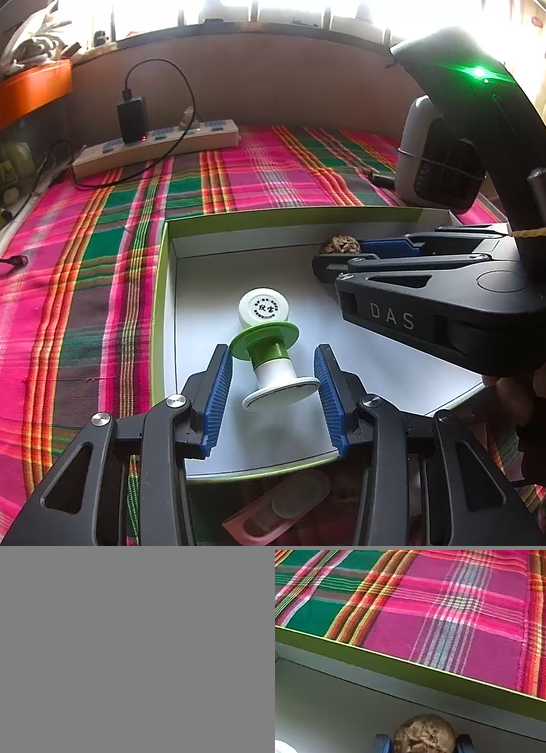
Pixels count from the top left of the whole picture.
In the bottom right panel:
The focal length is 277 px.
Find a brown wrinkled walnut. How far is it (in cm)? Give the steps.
Location: (424, 747)
Edges: (393, 747), (455, 747)
Size in pixels = 455 - 393 = 62 px
Physical size ≈ 2.6 cm
Distance = focal length × physical size / size in pixels = 277 × 2.6 / 62 = 11.6 cm
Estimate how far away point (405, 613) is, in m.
0.184
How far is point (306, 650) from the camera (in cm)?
14.3
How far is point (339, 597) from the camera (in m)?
0.199
